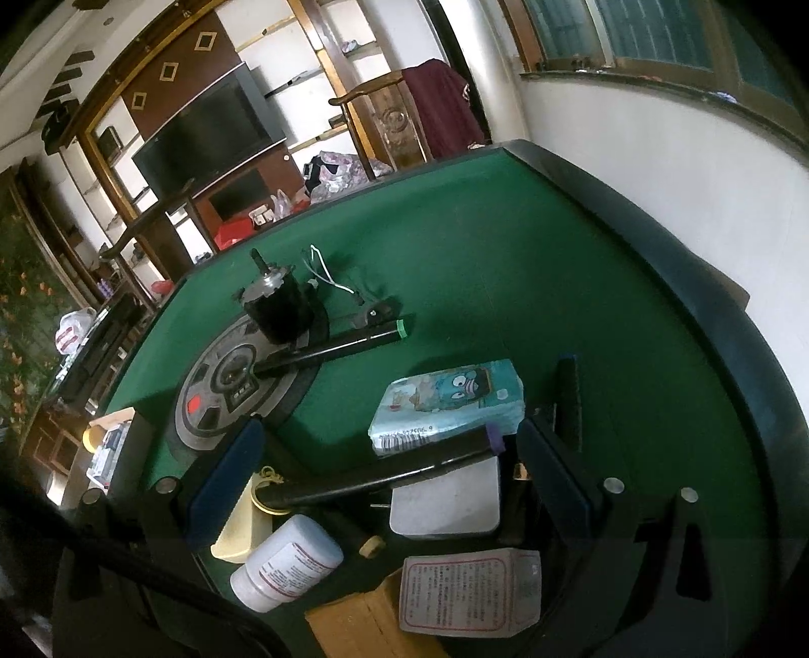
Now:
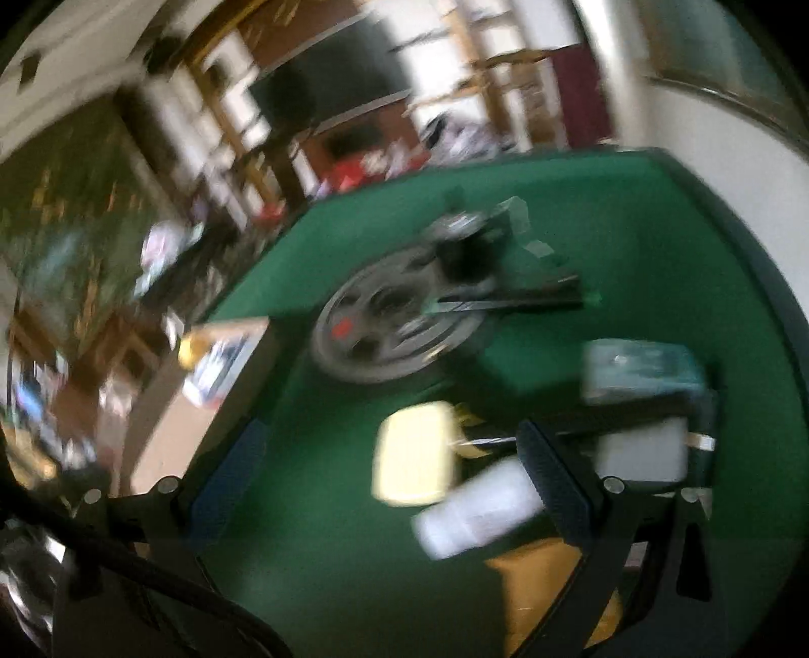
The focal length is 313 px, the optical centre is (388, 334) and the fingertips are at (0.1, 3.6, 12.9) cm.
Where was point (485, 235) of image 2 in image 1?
[296, 287]
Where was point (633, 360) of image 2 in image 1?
[430, 395]
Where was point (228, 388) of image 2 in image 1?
[112, 473]
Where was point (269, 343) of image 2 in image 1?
[141, 427]
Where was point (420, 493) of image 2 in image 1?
[235, 553]
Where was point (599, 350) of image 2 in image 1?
[395, 390]
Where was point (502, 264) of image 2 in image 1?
[327, 309]
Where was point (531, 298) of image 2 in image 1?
[339, 343]
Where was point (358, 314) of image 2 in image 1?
[206, 386]
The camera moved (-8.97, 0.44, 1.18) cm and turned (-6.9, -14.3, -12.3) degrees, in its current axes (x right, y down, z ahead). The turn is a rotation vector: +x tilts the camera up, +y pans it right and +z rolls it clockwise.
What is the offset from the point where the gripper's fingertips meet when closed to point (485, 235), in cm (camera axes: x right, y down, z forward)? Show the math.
In image 1: (296, 287)
Lens distortion: too large to triangulate
Depth ≈ 26.5 cm
Right of the camera ≈ 8.8 cm
Down from the camera ≈ -9.0 cm
From the fingertips = (right, down, depth) - fingertips = (8.8, -9.0, 26.5) - (0.1, 3.6, 12.9) = (8.7, -12.6, 13.6) cm
Is that point where the fingertips would close? no
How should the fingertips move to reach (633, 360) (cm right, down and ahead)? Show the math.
In image 1: (430, 395)
Lens distortion: too large to triangulate
Depth ≈ 14.5 cm
Right of the camera ≈ 14.8 cm
Down from the camera ≈ 1.6 cm
From the fingertips = (right, down, depth) - fingertips = (14.8, 1.6, 14.5) - (0.1, 3.6, 12.9) = (14.7, -2.0, 1.6) cm
Is that point where the fingertips would close? no
